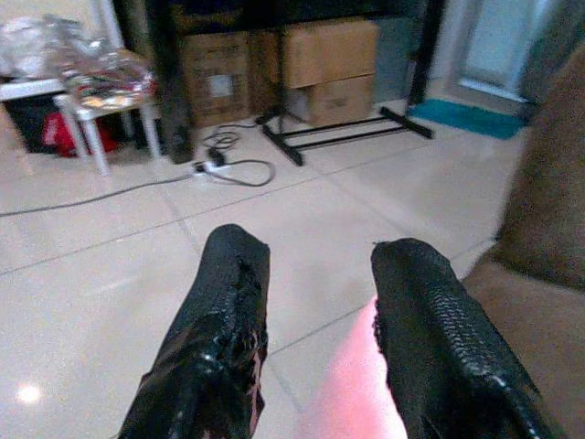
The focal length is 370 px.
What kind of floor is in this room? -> The floor is covered in shiny, pale tiles.
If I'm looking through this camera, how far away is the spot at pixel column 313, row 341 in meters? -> ~0.805 metres
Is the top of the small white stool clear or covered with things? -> The top of the stool is covered with things.
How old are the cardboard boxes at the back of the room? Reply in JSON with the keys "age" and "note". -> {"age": null, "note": "The age of the cardboard boxes can't be told from the photo."}
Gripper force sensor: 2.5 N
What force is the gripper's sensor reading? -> The gripper's force sensor reads 2.5 N.
